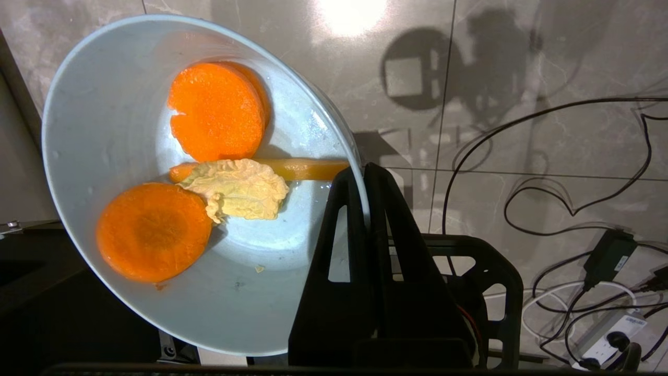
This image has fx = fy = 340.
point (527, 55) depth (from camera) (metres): 0.603
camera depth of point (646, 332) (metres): 0.825
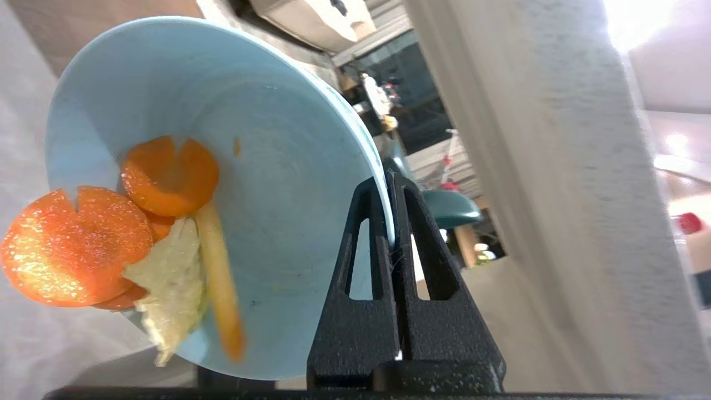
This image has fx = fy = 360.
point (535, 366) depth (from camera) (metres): 0.519
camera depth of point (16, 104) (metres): 0.804
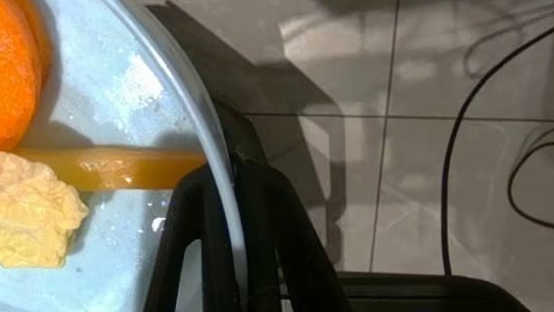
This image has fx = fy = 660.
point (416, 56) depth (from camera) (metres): 0.823
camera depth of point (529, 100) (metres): 0.842
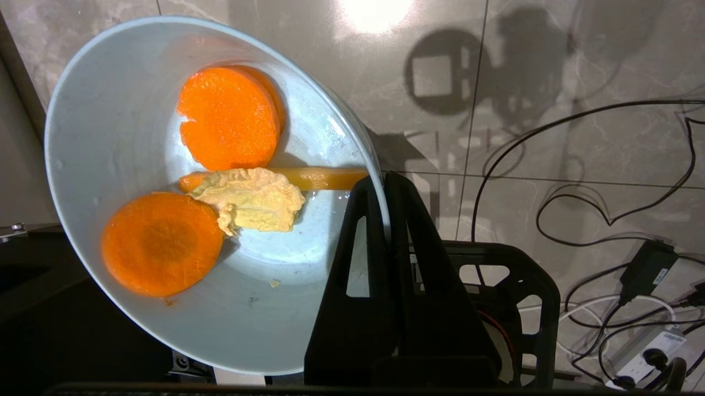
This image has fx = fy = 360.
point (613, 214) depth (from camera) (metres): 0.716
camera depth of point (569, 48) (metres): 0.591
